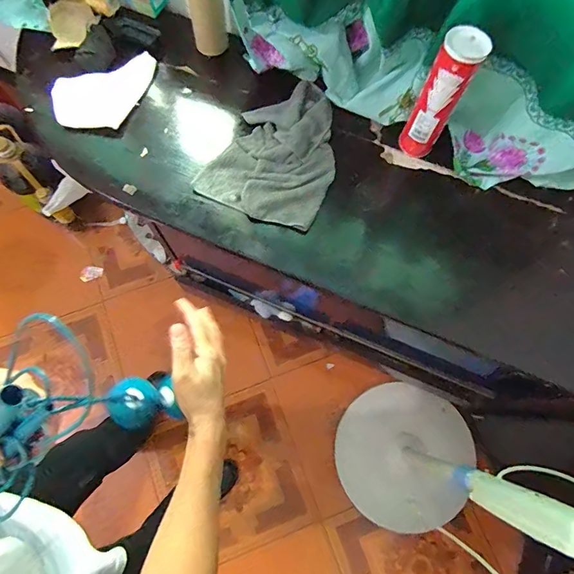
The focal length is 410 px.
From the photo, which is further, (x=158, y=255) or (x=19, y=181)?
(x=158, y=255)

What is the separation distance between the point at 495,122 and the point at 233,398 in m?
0.976

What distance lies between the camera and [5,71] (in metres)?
1.455

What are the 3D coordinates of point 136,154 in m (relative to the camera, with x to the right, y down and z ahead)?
(-0.292, -0.258, 0.800)

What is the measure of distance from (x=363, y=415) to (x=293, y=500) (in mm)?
310

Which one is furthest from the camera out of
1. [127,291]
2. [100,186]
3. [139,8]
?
[127,291]

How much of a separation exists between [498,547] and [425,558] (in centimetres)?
19.4

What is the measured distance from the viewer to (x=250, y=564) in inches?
43.59

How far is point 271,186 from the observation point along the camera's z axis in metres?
0.766

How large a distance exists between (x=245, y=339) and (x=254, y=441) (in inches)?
11.89

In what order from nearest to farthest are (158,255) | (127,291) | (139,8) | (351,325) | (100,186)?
1. (100,186)
2. (139,8)
3. (351,325)
4. (127,291)
5. (158,255)

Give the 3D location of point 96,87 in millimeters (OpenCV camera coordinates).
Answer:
(-386, -404, 837)

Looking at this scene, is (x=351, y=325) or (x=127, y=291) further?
(x=127, y=291)

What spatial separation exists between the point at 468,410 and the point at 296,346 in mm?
518

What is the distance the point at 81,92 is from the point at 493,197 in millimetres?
851

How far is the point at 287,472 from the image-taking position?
1197 millimetres

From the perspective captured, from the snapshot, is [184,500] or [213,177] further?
[213,177]

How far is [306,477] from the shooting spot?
1199 mm

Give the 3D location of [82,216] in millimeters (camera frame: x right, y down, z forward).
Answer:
(-688, -237, 1389)

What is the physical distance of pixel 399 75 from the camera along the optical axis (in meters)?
0.774

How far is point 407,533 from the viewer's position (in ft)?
3.793

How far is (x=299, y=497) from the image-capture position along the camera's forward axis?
1164 mm

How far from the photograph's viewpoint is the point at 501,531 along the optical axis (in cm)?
107.3
